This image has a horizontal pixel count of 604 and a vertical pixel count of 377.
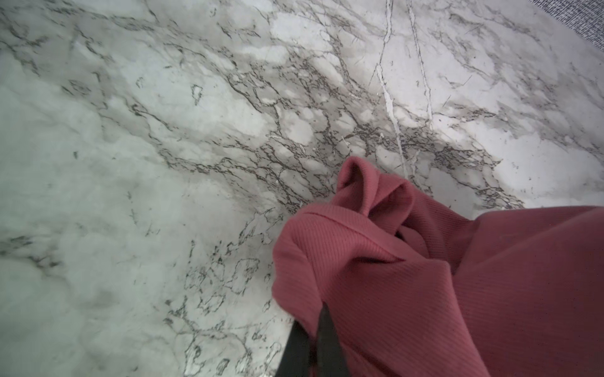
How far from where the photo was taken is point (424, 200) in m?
0.179

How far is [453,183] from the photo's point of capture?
0.687ft

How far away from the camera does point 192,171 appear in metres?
0.151

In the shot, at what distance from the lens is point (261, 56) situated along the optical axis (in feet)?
0.602

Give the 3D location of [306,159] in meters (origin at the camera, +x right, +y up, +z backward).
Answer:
(-0.004, 0.026, -0.175)

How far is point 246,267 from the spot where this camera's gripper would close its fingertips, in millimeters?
69

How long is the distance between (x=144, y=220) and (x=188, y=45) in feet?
0.433

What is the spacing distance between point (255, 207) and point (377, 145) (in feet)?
0.399

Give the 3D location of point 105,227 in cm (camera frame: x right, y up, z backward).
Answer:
(-12.9, -2.0, -13.2)

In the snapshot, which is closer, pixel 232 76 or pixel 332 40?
pixel 232 76

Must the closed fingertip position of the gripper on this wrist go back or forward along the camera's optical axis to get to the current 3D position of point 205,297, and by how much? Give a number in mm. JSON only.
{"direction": "forward", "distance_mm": 44}

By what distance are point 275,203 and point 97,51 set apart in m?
0.162

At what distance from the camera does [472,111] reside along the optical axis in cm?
23.7

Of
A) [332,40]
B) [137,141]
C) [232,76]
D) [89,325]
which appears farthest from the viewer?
[332,40]

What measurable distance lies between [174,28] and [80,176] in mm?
124

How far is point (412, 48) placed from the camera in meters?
0.233

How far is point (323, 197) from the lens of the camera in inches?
6.78

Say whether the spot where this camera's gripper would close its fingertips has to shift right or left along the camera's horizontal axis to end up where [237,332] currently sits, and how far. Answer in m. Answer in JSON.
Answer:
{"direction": "left", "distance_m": 0.048}

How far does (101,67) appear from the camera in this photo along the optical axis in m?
0.150

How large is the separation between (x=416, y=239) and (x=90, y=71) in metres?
0.261

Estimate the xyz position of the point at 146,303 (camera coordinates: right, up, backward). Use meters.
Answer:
(-0.101, -0.063, -0.129)

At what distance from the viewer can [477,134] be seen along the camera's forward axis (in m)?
0.232

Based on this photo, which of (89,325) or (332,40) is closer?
(89,325)

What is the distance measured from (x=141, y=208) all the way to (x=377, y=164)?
18.3 cm

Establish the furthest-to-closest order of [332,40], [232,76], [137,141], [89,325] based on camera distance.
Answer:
1. [332,40]
2. [232,76]
3. [137,141]
4. [89,325]

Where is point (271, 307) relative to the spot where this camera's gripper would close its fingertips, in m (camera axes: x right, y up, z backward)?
(-0.027, -0.023, -0.052)

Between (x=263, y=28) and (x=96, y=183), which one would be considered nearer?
(x=96, y=183)
